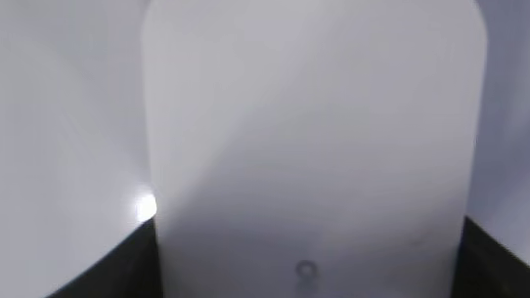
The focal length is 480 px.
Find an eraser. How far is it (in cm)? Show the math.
Location: (312, 141)
Edges: (151, 171), (470, 171)
Size in the image = 470 - 151 = 319 px
Physical size ~ 6.1 cm
Depth = focal length * physical size / size in the image = 480 * 6.1 / 319 = 9.2 cm
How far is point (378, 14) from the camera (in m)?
0.084
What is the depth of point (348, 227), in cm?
9.5
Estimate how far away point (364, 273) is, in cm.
9.8
